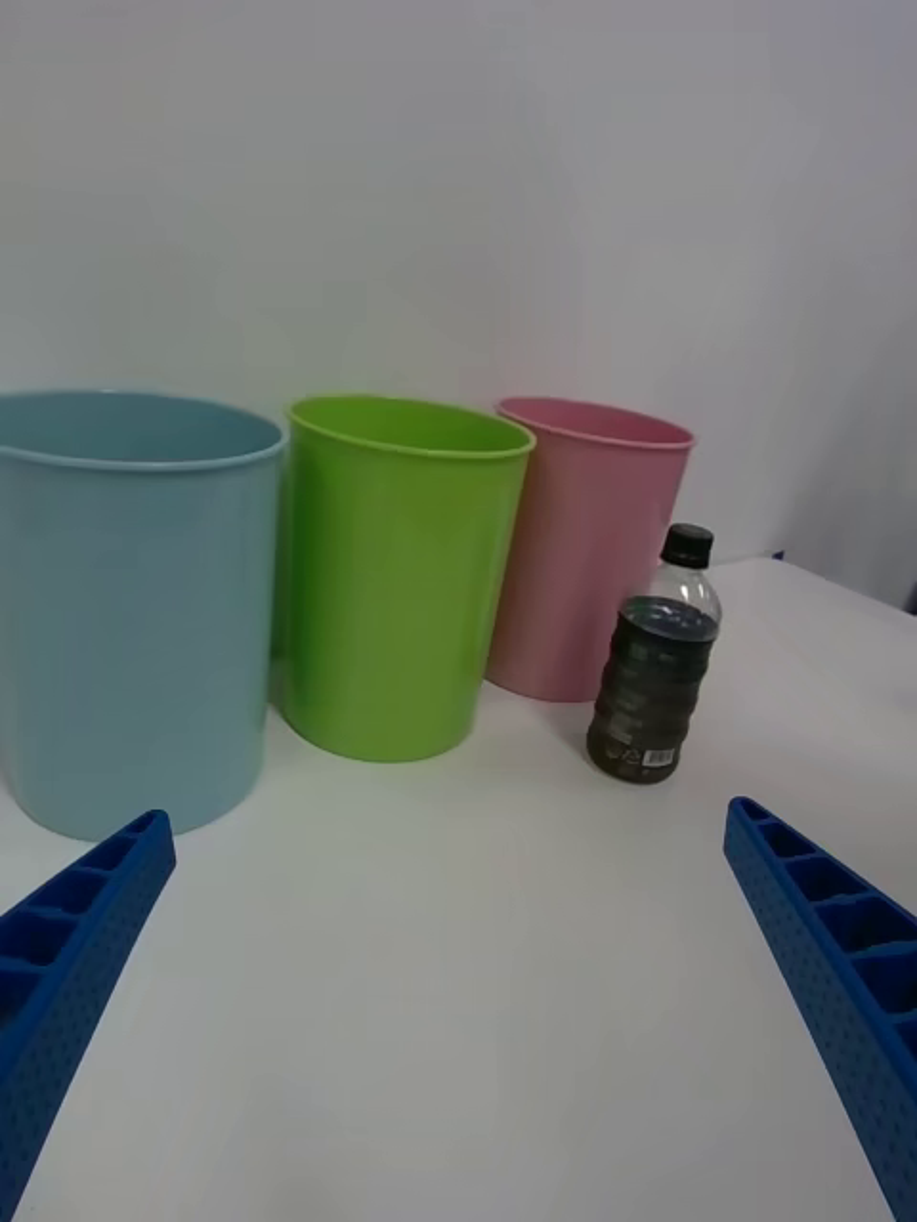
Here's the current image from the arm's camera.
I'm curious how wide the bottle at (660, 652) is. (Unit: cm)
About 6 cm, judging by the image.
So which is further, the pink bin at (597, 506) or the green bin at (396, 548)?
The pink bin is farther.
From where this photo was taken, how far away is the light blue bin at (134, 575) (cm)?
Its depth is about 34 cm.
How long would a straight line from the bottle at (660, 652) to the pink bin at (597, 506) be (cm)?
Around 13 cm, point to point.
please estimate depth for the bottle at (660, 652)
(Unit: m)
0.47 m, roughly.
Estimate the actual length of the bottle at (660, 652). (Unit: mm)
around 177 mm
